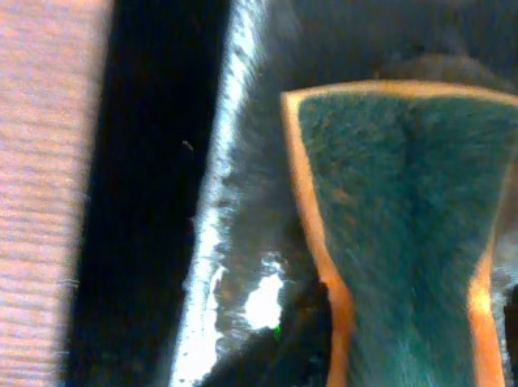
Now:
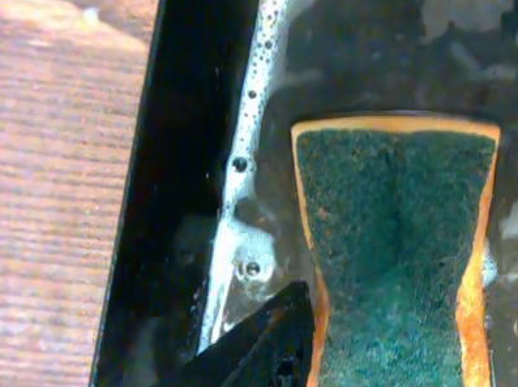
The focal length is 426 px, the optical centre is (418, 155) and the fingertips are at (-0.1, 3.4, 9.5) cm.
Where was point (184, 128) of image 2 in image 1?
[156, 88]
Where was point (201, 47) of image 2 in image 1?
out of view
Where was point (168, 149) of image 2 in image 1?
[137, 111]
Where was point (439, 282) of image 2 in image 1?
[453, 269]
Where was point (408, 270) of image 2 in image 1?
[423, 256]
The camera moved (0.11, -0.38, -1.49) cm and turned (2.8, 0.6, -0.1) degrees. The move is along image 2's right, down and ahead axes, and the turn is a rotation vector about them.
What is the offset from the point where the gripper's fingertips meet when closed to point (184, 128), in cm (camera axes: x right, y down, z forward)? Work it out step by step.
In image 1: (156, 88)
Lens distortion: small
With the camera's turn undone = (156, 88) rotated by (-2.8, -0.6, 0.1) degrees = (152, 108)
Parallax in x = 152 - 184 = -32 px
Pixels from centre = 152 - 418 = -266 px
Depth = (focal length · move right - pixels from centre · move ahead) / parallax = (426 · 0.11 - (-266) · (-1.49)) / (-32) = (46.86 - 396.34) / (-32) = -349.48 / (-32) = 10.9 cm
Right of the camera = (x - centre x) · depth / focal length = (184 - 418) · 10.9 / 426 = -6.0 cm
Down from the camera = (y - centre y) · depth / focal length = (128 - 155) · 10.9 / 426 = -0.7 cm
From the fingertips = (right, down, depth) - fingertips = (-6.0, -0.7, 10.9) - (-0.1, 3.4, 9.5) = (-5.9, -4.1, 1.4) cm
Between the fingers? no
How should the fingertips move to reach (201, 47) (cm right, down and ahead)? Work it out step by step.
In image 1: out of view, so can't triangulate
Depth ≈ 10.3 cm
Right of the camera = (x - centre x) · depth / focal length = (201 - 418) · 10.3 / 426 = -5.2 cm
Down from the camera = (y - centre y) · depth / focal length = (47 - 155) · 10.3 / 426 = -2.6 cm
From the fingertips = (right, down, depth) - fingertips = (-5.2, -2.6, 10.3) - (-0.1, 3.4, 9.5) = (-5.1, -6.0, 0.8) cm
Between the fingers? no
